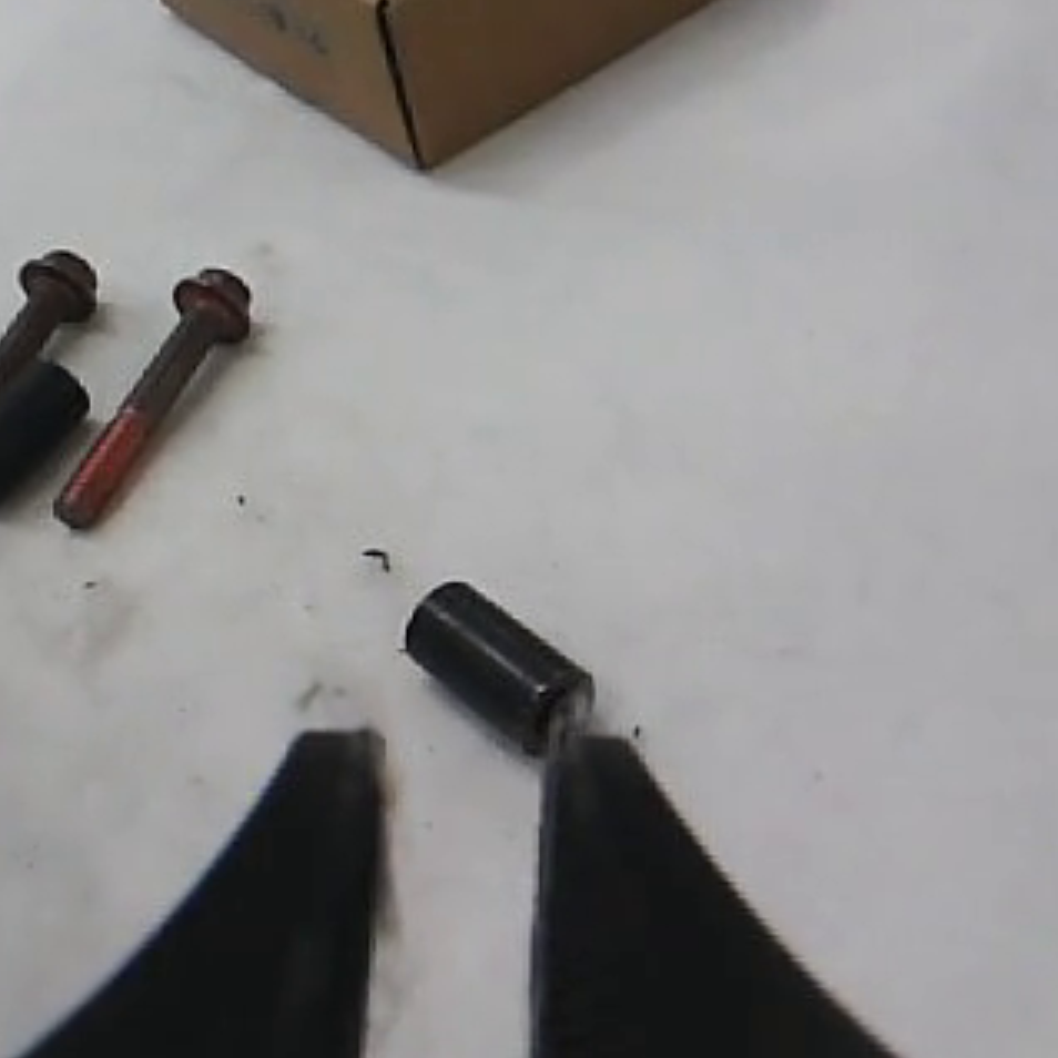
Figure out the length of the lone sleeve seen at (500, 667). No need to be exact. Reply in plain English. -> 4cm.
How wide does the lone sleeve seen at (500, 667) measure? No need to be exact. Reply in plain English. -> Approximately 2cm.
